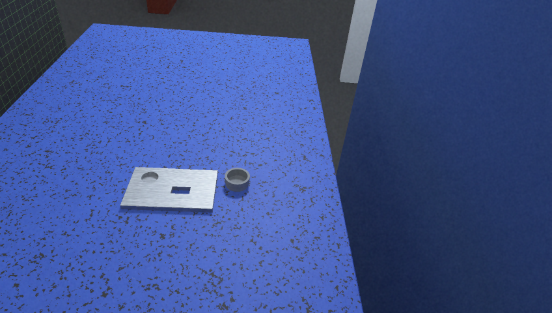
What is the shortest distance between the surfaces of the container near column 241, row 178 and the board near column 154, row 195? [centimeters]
1.5

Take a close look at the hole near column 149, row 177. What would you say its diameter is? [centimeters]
3.0

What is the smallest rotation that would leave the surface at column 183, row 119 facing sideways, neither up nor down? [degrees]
90

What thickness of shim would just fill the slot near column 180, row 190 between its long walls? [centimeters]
1.8

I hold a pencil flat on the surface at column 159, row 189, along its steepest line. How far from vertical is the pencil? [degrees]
90

